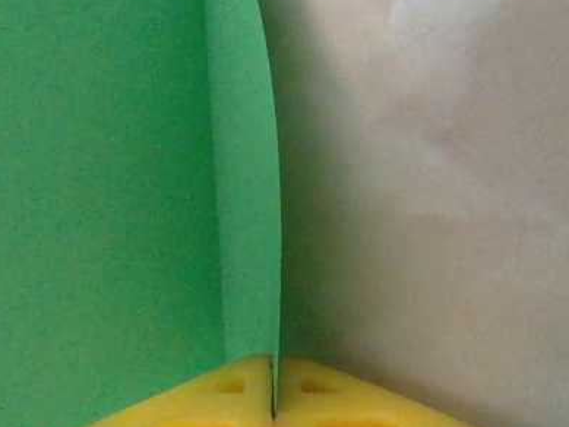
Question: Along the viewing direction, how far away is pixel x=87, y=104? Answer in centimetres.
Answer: 9.1cm

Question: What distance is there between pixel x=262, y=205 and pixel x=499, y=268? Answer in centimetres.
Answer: 3.7cm

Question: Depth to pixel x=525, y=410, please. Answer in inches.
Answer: 2.9in

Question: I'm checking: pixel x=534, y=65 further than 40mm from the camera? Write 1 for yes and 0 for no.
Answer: 1

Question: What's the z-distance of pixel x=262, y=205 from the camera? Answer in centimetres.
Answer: 9.2cm

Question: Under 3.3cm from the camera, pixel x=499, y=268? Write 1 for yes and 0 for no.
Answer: 0

